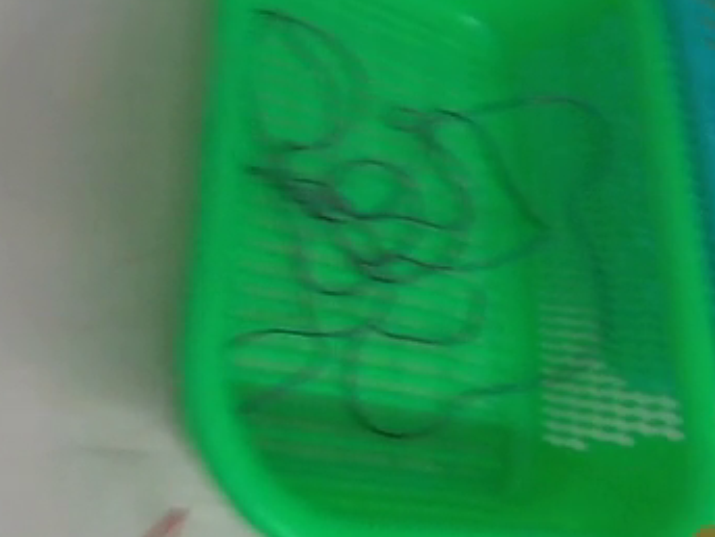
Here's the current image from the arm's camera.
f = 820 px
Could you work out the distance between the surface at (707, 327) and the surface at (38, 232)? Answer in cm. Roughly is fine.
Looks like 31 centimeters.

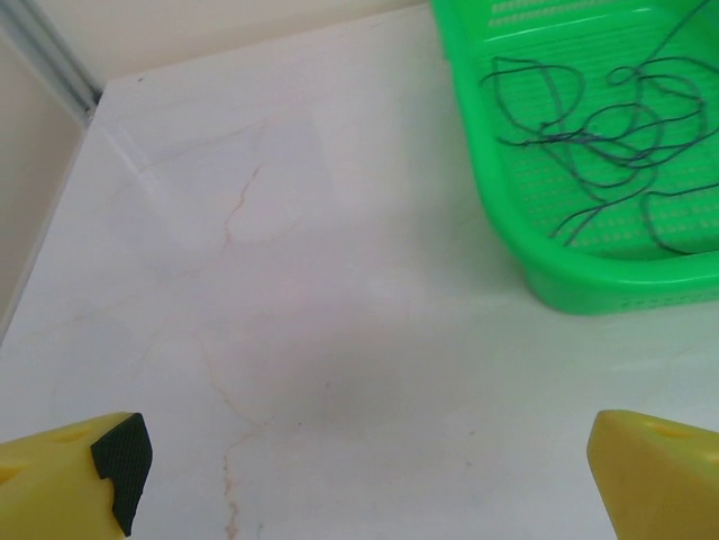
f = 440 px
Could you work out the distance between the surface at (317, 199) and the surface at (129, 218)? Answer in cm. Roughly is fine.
Looks like 18 centimeters.

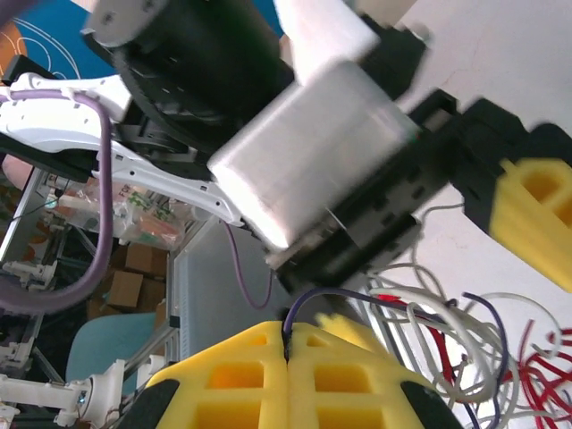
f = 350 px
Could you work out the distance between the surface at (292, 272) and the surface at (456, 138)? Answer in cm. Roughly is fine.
Looks like 8 centimeters.

